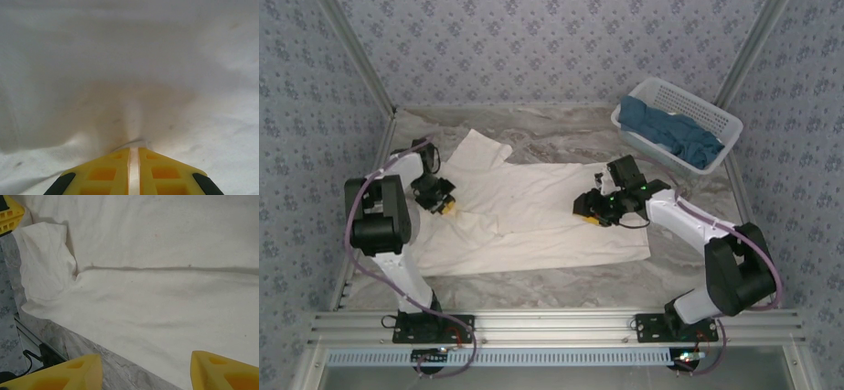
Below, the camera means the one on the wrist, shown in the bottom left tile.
Distance from the claw tips to the bunched sleeve seen at (x=48, y=262) is estimated at 342 mm.
